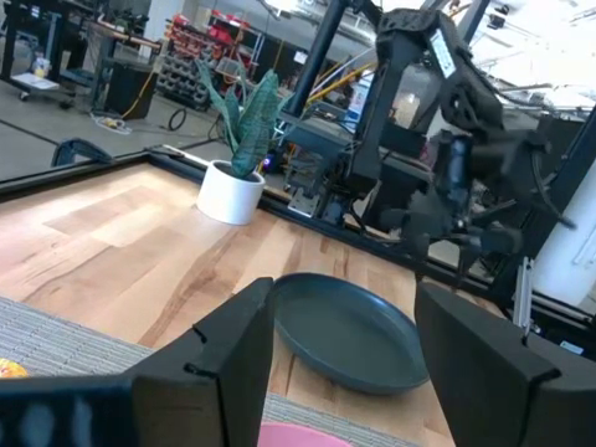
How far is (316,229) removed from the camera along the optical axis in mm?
727

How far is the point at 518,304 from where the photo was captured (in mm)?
631

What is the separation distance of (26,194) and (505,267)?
72.1 cm

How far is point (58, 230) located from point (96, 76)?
11.748ft

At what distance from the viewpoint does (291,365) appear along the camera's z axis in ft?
1.17

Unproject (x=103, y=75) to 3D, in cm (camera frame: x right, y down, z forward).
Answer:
(-164.2, -125.6, 346.1)

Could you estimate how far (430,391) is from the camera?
386 mm

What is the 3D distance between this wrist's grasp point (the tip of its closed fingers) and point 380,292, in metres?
0.47

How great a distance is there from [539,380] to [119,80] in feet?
13.03

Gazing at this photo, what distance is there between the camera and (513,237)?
0.51 m

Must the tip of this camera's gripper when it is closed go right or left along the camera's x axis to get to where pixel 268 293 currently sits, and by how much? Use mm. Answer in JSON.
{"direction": "left", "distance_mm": 21}

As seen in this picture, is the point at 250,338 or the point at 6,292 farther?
the point at 6,292

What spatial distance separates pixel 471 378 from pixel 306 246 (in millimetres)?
545

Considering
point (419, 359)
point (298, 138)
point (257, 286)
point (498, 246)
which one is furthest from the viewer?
point (298, 138)

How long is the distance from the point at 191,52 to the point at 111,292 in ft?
13.11

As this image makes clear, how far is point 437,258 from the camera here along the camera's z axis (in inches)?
29.33

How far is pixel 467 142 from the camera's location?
498 mm

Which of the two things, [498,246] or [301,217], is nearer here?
[498,246]

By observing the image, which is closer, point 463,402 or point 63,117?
point 463,402

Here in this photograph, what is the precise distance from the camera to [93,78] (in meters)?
3.52

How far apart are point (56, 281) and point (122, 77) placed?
3.63m

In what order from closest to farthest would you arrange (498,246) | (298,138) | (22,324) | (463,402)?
(463,402) < (22,324) < (498,246) < (298,138)

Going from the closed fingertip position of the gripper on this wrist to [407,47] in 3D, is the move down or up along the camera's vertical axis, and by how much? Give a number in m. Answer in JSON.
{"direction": "up", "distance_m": 0.303}

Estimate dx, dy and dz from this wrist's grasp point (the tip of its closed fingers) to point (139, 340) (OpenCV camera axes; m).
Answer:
(-0.142, 0.075, 0.219)

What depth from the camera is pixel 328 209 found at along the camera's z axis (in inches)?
28.96

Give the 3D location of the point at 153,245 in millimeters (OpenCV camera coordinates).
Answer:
(-165, 25, 465)

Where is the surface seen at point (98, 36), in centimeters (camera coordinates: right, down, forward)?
(-172.8, -162.3, 355.1)
